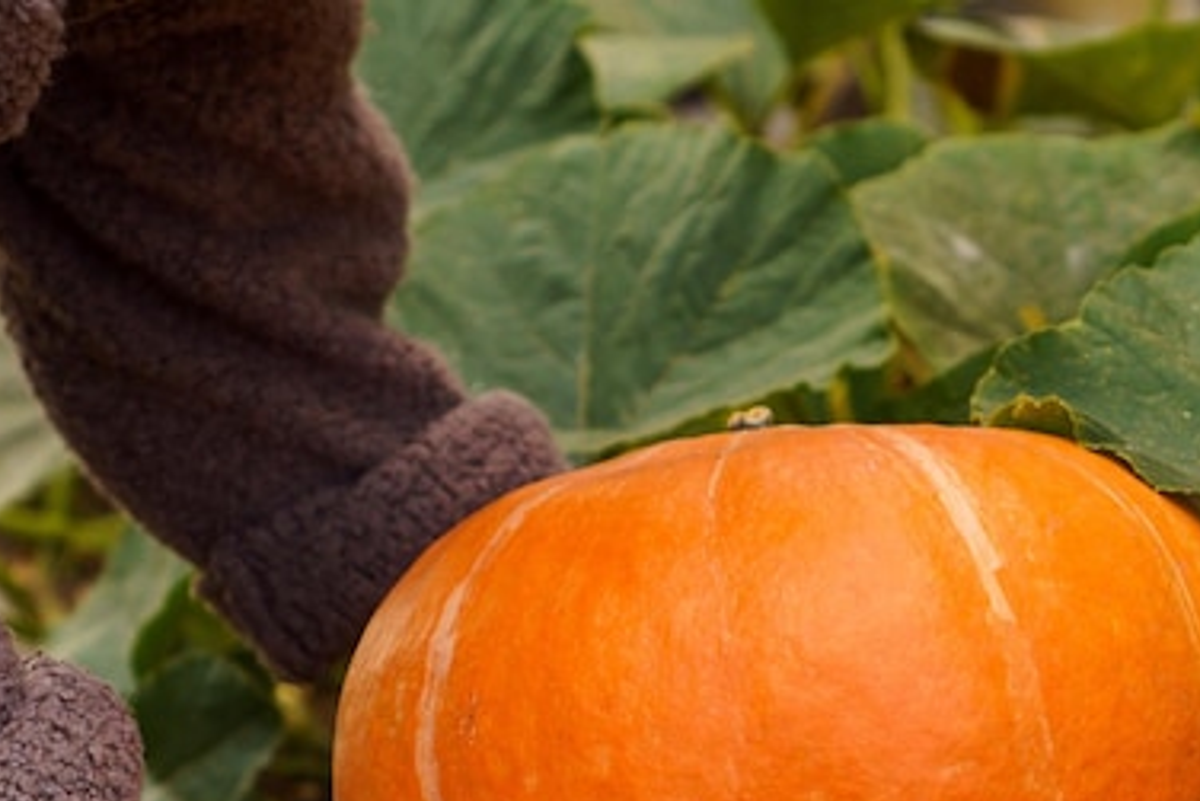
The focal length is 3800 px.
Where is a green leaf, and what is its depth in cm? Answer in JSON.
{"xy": [646, 279], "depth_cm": 147.4}
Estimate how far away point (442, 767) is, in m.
1.095
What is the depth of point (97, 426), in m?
1.287
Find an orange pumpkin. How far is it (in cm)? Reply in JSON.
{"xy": [825, 751], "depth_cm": 104.7}
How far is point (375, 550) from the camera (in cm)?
127.3
